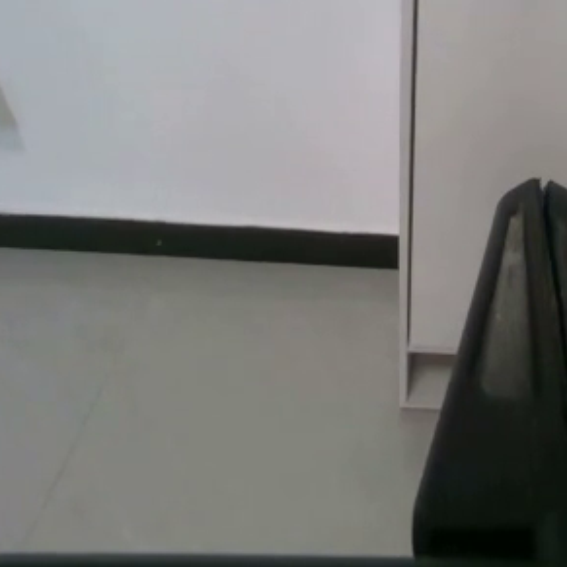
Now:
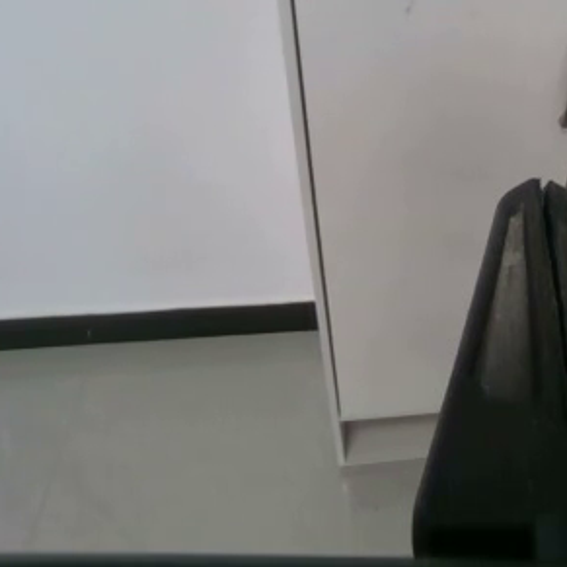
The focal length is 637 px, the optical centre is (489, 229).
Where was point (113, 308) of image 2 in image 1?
[187, 219]
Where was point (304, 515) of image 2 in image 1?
[359, 454]
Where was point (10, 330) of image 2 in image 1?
[85, 229]
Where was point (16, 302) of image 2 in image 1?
[93, 200]
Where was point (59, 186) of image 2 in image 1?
[147, 70]
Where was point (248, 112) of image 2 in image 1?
[347, 0]
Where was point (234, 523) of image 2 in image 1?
[284, 452]
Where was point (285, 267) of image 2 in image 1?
[365, 192]
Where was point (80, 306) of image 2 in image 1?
[155, 212]
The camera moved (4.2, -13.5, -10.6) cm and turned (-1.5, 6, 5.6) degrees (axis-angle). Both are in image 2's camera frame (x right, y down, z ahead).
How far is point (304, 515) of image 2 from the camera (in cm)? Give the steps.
In image 1: (359, 454)
Lens distortion: small
Without the rotation = (359, 454) rotated by (1.5, -6, -5.6) degrees = (312, 456)
Shift in y = 456 − 515 = -59 px
Pixels from centre = 456 − 229 = 227 px
Depth = (focal length × move down − pixels from centre × move ahead) / shift = (637 × (-13.5) − 227 × (-10.6)) / (-59) = (-8599.5 − (-2406.2)) / (-59) = -6193.3 / (-59) = 105.0 cm
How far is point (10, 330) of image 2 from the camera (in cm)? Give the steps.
In image 1: (85, 229)
Lens distortion: small
Without the rotation = (85, 229) rotated by (1.5, -6, -5.6) degrees = (-14, 258)
Shift in y = 258 − 330 = -72 px
Pixels from centre = 258 − 229 = 29 px
Depth = (focal length × move down − pixels from centre × move ahead) / shift = (637 × (-13.5) − 29 × (-10.6)) / (-72) = (-8599.5 − (-307.4)) / (-72) = -8292.1 / (-72) = 115.2 cm
